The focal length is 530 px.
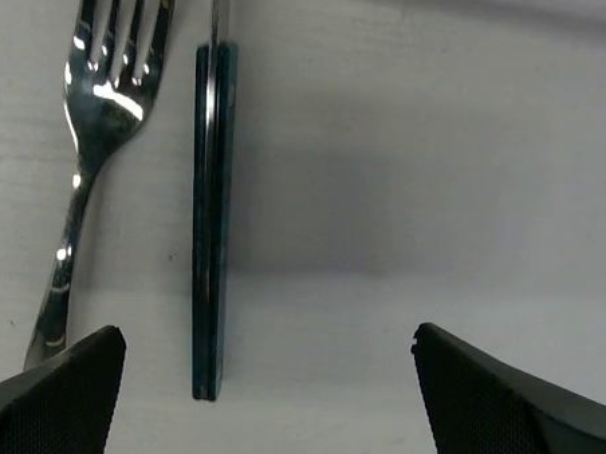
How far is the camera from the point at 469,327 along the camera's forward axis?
7.17 inches

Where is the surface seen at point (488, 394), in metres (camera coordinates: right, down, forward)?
(0.034, 0.031, 0.097)

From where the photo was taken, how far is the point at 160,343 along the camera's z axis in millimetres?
173

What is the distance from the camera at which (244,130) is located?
145mm

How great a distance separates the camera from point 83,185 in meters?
0.146

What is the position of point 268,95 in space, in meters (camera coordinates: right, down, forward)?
(-0.009, -0.035, 0.142)

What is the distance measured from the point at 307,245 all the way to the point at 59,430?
0.287 feet

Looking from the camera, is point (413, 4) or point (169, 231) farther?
point (169, 231)

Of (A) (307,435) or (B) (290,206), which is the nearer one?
(B) (290,206)

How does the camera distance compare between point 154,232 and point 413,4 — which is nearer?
point 413,4

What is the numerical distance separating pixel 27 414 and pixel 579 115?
0.154 meters

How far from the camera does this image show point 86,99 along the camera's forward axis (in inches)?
5.35

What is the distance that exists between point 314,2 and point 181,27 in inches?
1.31

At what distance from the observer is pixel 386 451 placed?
20.6cm

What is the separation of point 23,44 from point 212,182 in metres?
0.058

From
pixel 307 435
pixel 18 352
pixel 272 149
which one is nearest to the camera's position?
pixel 272 149

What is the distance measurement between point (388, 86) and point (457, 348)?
7.0 centimetres

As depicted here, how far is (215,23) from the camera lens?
0.132 m

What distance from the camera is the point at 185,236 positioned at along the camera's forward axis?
0.157 m

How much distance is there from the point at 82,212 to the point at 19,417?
0.078 metres

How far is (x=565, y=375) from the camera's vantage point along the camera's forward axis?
19.6 centimetres

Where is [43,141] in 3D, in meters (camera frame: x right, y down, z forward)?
(-0.070, -0.023, 0.140)

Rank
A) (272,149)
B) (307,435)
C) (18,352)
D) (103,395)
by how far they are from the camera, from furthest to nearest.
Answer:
1. (307,435)
2. (18,352)
3. (272,149)
4. (103,395)
